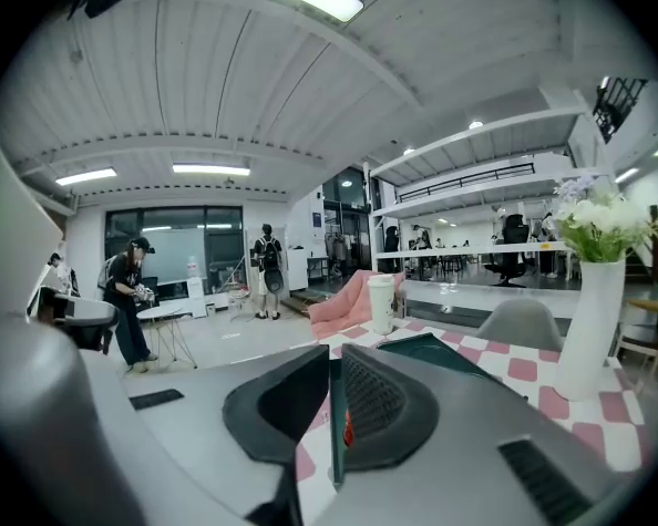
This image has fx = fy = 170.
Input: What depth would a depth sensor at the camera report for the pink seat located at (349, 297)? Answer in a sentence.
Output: The estimated depth of the pink seat located at (349, 297) from the camera is 5.5 feet.
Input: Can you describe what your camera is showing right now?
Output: My gripper is over a table with a checked cloth, a lidded cup and a vase of flowers, in a large indoor space where a few people are standing in the background.
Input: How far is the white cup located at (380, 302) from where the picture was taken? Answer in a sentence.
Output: From the viewpoint of this photo, the white cup located at (380, 302) is 1.7 feet away.
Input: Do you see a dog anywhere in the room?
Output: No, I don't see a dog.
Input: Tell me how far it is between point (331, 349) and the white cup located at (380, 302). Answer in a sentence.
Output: A straight line from point (331, 349) to the white cup located at (380, 302) would be 0.7 feet long.
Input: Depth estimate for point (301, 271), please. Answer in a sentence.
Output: The camera is separated from point (301, 271) by 14.2 feet.
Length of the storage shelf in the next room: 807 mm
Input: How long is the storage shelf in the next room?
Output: The storage shelf in the next room is 807 mm long.
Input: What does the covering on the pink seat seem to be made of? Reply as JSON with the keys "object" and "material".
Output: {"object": "pink seat", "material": "fabric"}
